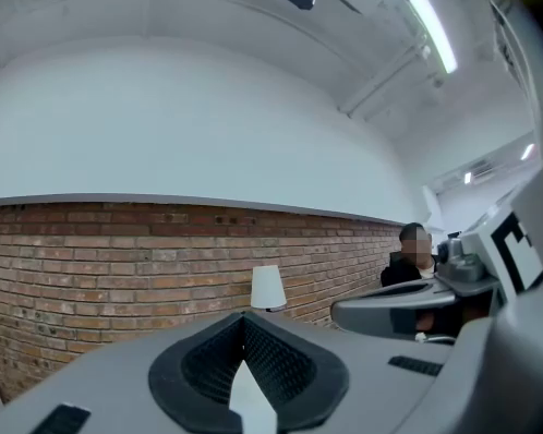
> Estimate the distance from the camera to pixel (143,305). Use centimetres. Number only.
48.3
> Estimate the distance from the camera to pixel (120,277). Use centimetres. Number only.
47.0
> Estimate the distance from the camera to pixel (251,264). Use centimetres. Number only.
80.4
